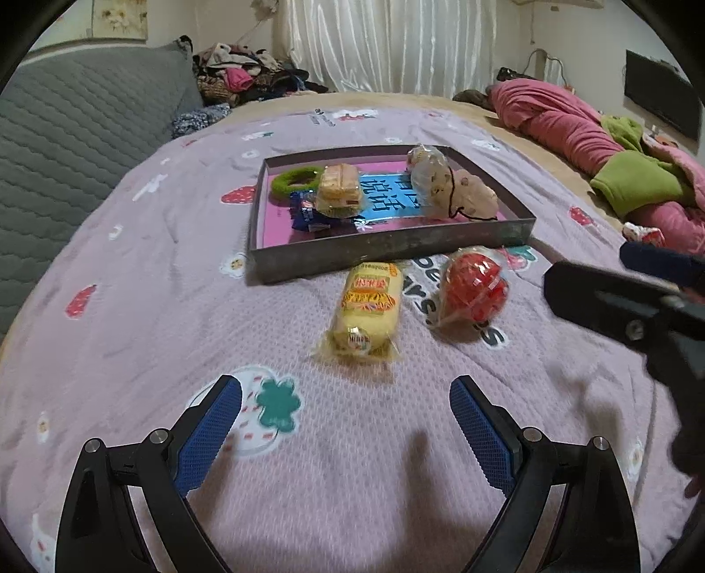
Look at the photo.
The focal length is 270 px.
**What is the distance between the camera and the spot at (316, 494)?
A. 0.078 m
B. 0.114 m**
B.

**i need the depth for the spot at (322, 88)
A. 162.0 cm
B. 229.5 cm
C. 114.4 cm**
A.

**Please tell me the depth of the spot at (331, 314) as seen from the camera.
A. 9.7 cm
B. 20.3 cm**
B.

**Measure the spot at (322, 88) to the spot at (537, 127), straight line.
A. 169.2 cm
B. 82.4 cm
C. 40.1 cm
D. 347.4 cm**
A.

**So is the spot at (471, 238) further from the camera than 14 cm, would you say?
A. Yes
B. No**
A.

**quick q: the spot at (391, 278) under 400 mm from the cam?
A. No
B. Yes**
B.

